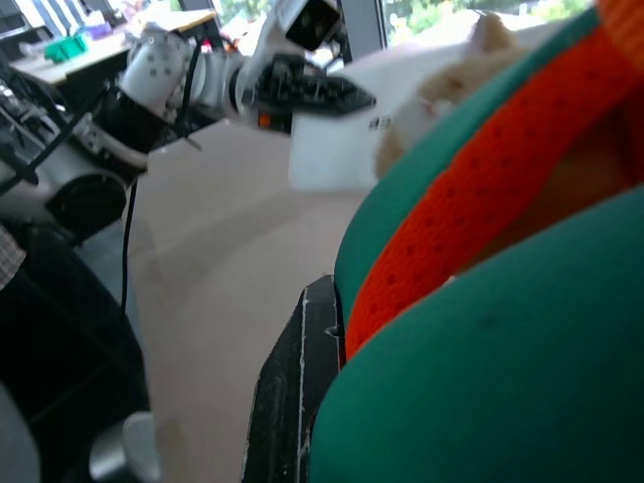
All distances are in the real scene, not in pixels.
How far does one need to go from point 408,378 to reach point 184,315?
1.124 feet

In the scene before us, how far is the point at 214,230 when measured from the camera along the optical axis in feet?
1.534

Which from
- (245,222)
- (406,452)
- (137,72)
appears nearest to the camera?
(406,452)

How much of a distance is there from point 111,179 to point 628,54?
1.270 feet

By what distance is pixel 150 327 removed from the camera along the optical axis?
0.375 metres

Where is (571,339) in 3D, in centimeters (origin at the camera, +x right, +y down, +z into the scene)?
(3.6, 1.4, 5.6)

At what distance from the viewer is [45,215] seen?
1.165ft

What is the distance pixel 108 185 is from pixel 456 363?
0.379 m

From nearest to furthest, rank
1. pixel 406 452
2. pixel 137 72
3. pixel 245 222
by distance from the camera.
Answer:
1. pixel 406 452
2. pixel 137 72
3. pixel 245 222

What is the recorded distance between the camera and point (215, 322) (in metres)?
0.356

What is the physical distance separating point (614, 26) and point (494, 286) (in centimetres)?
5.1

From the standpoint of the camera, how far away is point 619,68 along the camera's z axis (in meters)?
0.068

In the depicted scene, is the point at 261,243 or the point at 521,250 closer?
the point at 521,250

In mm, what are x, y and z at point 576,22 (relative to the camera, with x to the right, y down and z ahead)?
(48, -41, 73)

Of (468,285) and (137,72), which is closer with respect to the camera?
(468,285)

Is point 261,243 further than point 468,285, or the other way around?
point 261,243

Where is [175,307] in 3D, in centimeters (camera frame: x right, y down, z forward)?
(-13.7, 6.5, 38.6)

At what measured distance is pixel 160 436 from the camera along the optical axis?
0.931 feet

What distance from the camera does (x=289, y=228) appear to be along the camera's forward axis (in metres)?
0.429

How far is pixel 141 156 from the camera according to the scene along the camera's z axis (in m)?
0.374

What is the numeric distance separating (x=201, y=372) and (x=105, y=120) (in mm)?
237

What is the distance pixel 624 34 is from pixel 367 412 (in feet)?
0.259

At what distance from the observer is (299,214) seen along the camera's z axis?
1.448 ft
